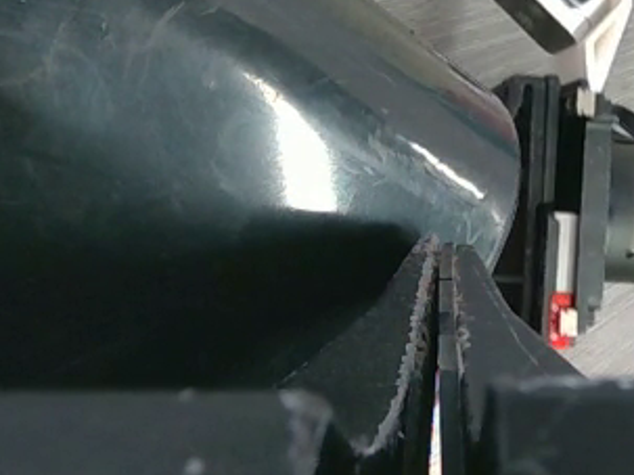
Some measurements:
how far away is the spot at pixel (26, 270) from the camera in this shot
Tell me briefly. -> I'd say 0.110 metres.
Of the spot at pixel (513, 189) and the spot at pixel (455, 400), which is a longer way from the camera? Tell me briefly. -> The spot at pixel (513, 189) is more distant.
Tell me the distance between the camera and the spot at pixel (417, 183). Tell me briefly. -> Somewhere near 0.139 metres.
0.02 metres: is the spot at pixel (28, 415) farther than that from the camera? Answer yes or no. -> Yes
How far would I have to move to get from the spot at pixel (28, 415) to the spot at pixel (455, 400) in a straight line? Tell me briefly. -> Approximately 0.051 metres.
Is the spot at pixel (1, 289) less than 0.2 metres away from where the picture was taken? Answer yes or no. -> Yes
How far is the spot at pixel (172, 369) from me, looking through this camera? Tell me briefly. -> I'd say 0.125 metres.
